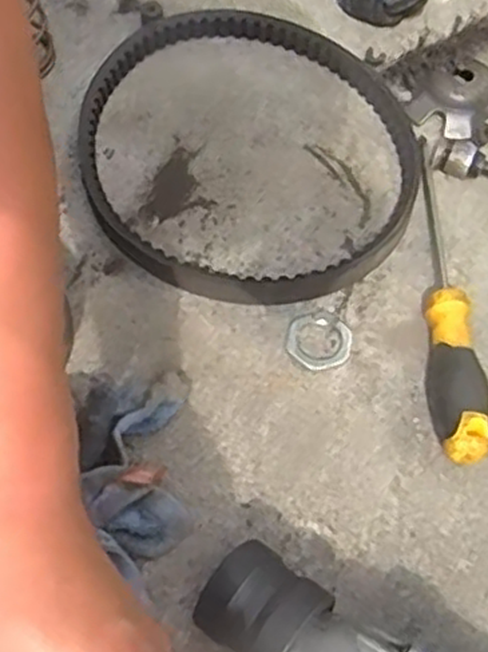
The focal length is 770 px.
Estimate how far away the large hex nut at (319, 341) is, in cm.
47.8
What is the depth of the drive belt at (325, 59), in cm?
54.3
